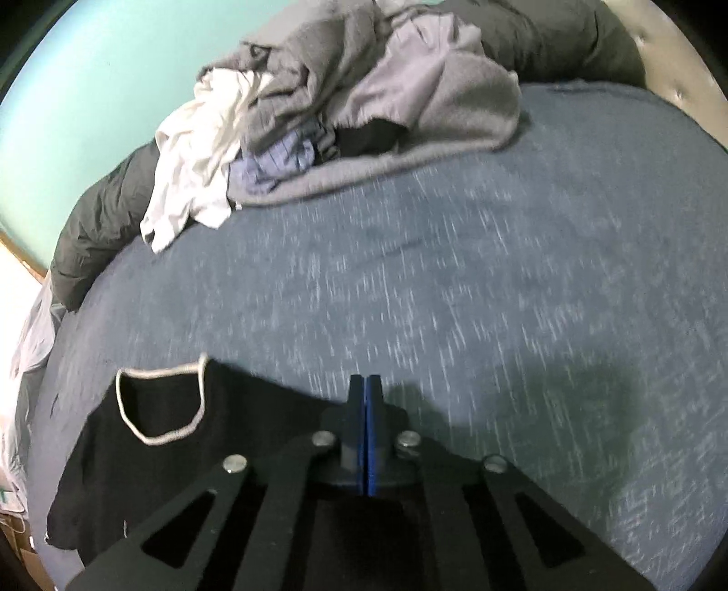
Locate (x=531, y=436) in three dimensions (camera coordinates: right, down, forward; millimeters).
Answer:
(80, 59, 106)

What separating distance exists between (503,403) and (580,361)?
50mm

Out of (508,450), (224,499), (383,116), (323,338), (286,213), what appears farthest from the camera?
(286,213)

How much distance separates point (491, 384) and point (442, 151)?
0.232m

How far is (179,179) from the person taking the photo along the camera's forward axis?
0.346m

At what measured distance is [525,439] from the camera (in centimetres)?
10.7

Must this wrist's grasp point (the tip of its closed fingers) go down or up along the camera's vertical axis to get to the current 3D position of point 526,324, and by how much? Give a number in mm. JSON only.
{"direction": "up", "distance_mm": 30}

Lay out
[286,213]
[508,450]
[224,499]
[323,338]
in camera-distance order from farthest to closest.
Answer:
[286,213] → [323,338] → [508,450] → [224,499]

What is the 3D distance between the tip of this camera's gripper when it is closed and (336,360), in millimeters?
44

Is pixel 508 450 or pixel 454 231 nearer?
pixel 508 450

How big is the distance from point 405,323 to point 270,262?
14.9 centimetres

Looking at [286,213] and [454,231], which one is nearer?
[454,231]

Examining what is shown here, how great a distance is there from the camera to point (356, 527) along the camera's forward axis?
0.103 metres

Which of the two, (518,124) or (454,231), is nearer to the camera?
(454,231)

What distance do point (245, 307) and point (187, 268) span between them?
17.1 centimetres

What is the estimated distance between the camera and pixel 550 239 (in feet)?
0.522

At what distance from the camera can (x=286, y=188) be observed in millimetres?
289

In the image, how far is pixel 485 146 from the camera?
23.5cm

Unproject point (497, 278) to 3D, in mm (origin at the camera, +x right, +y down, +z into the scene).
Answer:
(84, -21, 159)

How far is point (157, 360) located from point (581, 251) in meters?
0.392

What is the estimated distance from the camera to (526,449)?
0.104 metres

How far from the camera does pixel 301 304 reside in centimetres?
20.5

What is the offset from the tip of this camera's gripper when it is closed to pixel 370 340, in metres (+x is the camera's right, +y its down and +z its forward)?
(0.003, -0.020, 0.039)

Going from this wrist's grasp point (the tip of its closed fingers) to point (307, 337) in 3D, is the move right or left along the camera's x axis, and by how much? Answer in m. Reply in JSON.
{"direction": "left", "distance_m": 0.039}

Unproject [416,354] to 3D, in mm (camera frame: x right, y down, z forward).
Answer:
(29, 23, 152)

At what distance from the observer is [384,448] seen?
0.253 ft

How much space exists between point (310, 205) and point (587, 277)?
0.855 feet
